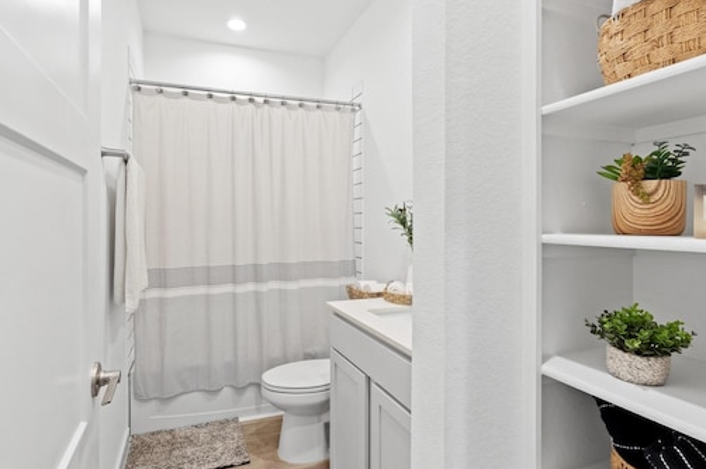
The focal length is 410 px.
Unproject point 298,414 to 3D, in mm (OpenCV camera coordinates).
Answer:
(-289, 943, 2132)

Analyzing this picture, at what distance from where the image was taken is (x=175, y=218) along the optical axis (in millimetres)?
2404

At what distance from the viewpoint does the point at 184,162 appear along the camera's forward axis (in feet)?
7.96

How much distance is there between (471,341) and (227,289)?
6.40 feet

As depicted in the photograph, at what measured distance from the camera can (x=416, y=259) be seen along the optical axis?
1.01 metres

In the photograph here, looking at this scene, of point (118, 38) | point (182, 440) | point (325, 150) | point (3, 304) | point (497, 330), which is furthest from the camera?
point (325, 150)

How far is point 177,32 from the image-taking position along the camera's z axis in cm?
277

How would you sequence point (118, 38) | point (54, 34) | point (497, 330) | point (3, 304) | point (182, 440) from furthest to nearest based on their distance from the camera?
1. point (182, 440)
2. point (118, 38)
3. point (497, 330)
4. point (54, 34)
5. point (3, 304)

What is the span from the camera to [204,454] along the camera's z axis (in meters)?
2.21

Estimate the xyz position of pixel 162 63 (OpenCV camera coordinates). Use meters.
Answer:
(-1.36, -1.22, 2.79)

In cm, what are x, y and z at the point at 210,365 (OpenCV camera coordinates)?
(-91, 84, 254)

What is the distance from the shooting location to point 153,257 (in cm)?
236

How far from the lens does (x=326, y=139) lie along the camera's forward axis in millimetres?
2785

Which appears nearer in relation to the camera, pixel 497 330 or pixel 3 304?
pixel 3 304

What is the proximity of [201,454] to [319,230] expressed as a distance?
150 cm

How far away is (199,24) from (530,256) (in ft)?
8.80

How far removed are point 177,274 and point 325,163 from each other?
3.96ft

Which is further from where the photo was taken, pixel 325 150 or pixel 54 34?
pixel 325 150

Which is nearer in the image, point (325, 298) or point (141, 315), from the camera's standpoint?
point (141, 315)

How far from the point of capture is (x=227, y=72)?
2.98 meters

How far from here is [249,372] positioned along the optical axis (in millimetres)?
2634

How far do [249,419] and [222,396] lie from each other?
0.23m

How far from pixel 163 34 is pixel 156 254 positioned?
1.61m
